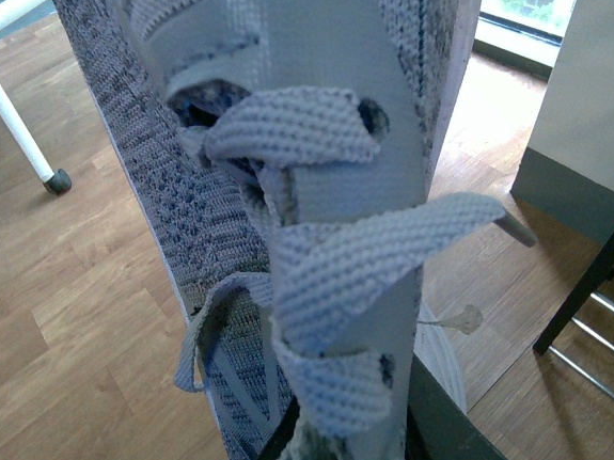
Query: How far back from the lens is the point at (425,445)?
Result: Around 6.3 cm.
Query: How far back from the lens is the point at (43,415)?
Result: Around 66.5 cm.
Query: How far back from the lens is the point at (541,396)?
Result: Around 55.6 cm.
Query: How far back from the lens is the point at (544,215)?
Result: Around 73.1 cm.
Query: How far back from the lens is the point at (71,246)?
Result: Around 92.1 cm.
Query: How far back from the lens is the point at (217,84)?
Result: Around 6.4 cm.
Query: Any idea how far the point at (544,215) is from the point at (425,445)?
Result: Just about 77.8 cm.
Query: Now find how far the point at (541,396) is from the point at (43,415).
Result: I get 74.3 cm.
